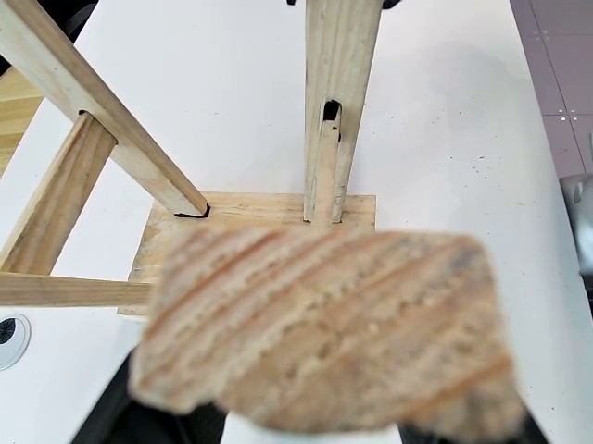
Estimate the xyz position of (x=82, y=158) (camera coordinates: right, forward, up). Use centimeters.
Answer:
(-14.0, 17.7, 5.3)

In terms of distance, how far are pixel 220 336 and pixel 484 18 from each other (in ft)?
1.679

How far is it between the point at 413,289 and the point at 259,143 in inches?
11.80

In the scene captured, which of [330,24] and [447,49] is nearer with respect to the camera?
[330,24]

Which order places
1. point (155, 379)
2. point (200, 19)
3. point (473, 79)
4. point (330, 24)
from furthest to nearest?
point (200, 19), point (473, 79), point (330, 24), point (155, 379)

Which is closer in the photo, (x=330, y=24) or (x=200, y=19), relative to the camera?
(x=330, y=24)

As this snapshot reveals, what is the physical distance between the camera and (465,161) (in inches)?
11.49

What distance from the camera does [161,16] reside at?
1.435ft

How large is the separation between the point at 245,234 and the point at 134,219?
0.302 metres

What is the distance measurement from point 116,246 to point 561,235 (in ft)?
1.412

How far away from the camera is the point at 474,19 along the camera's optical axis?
37.0cm

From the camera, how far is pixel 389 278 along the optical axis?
0.066 m

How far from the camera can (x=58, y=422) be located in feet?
0.773

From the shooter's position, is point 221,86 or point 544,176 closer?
point 544,176

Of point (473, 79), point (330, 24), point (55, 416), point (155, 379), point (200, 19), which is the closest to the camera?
point (155, 379)

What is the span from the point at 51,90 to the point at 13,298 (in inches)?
4.89

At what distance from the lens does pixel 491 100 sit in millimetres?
318

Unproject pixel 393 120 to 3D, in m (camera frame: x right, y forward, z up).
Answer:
(0.101, 0.320, 0.139)

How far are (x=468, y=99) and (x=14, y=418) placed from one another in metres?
0.553

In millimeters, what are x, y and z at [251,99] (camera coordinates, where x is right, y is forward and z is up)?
(-66, 353, 180)

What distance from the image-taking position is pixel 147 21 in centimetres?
43.5

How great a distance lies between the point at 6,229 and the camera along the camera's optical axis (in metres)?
0.312

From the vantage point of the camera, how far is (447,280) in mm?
67
